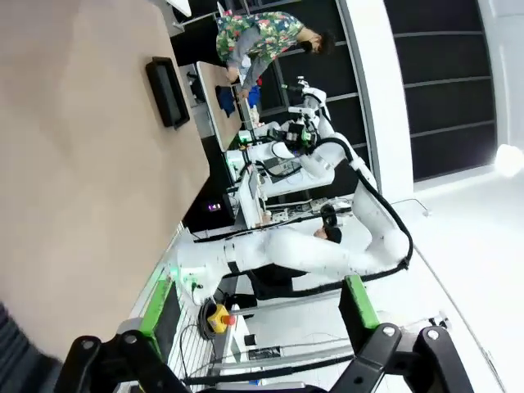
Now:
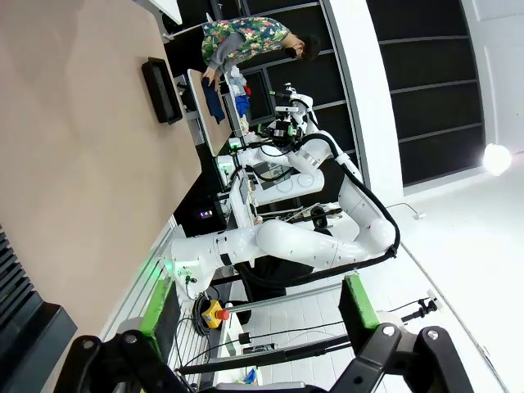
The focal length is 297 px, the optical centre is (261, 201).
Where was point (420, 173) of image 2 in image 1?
[431, 169]
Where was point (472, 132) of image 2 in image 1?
[485, 129]
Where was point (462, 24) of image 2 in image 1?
[477, 20]
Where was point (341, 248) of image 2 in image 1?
[352, 259]
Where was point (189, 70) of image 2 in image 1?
[199, 62]
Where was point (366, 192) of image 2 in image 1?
[380, 200]
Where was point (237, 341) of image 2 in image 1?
[242, 343]
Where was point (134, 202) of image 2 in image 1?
[136, 220]
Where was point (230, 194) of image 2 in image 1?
[239, 189]
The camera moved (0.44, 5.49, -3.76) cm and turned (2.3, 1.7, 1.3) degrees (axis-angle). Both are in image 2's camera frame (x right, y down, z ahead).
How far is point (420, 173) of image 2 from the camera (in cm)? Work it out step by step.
Match in image 1: (431, 169)
Lens distortion: too large to triangulate
Depth ≈ 484.2 cm
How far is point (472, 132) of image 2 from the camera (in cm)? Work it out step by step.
Match in image 1: (485, 129)
Lens distortion: too large to triangulate
Depth ≈ 459.7 cm
